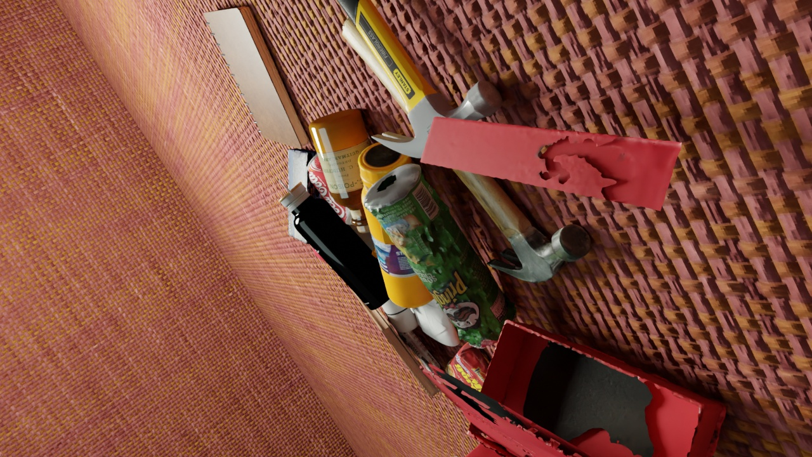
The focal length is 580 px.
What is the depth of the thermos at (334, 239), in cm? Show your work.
Edges: (288, 192), (388, 300)
True size across the line of sight: about 21.5 cm
Size in pixels = sqrt((388 - 288)^2 + (300 - 192)^2) = 147 px
Distance = focal length * true size / size in pixels = 580 * 21.5 / 147 = 84.8 cm
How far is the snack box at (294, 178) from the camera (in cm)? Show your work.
Edges: (301, 149), (301, 241)
True size across the line of sight: about 15.3 cm
Size in pixels = 241 - 149 = 92 px
Distance = focal length * true size / size in pixels = 580 * 15.3 / 92 = 96.5 cm
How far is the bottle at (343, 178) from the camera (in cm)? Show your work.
Edges: (327, 115), (366, 231)
True size across the line of sight: about 15.8 cm
Size in pixels = sqrt((366 - 327)^2 + (231 - 115)^2) = 122 px
Distance = focal length * true size / size in pixels = 580 * 15.8 / 122 = 75.1 cm
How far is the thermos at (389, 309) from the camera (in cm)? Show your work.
Edges: (350, 225), (410, 331)
True size across the line of sight: about 19.4 cm
Size in pixels = sqrt((410 - 350)^2 + (331 - 225)^2) = 122 px
Distance = focal length * true size / size in pixels = 580 * 19.4 / 122 = 92.2 cm
